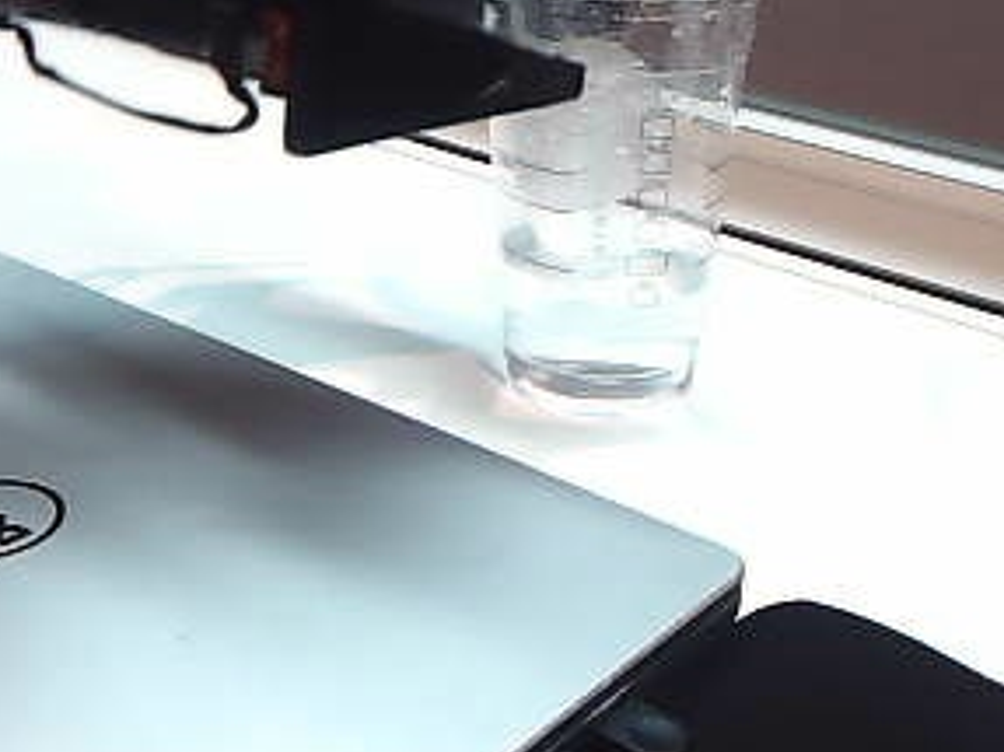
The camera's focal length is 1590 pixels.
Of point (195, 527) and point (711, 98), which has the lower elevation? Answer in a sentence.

The one that's lower is point (195, 527).

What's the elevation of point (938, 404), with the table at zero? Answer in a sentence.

Relative to the table, the height of point (938, 404) is 0.0 cm.

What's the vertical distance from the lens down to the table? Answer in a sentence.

The camera is 23.2 cm above the table.

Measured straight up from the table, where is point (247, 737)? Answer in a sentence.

Relative to the table, the height of point (247, 737) is 1.9 cm.

